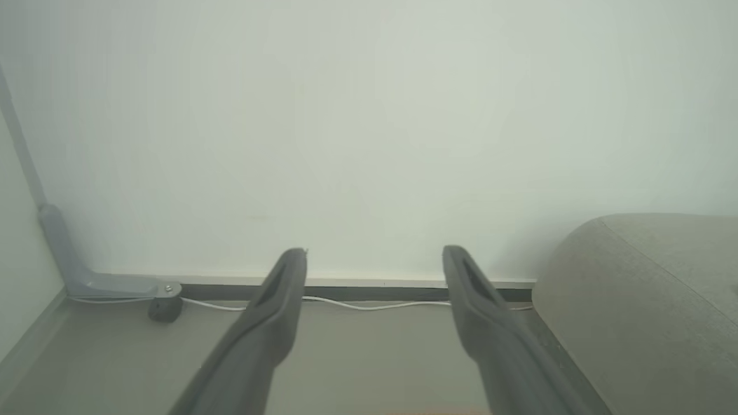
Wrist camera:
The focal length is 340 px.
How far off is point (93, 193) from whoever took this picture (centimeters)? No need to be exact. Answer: 65 cm
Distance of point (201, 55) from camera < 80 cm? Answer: yes
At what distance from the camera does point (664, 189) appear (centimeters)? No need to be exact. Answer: 78 cm
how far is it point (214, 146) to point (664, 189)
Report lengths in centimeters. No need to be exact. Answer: 101 cm
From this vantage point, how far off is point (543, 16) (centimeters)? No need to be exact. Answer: 58 cm
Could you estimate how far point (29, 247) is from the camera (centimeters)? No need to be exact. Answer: 58 cm
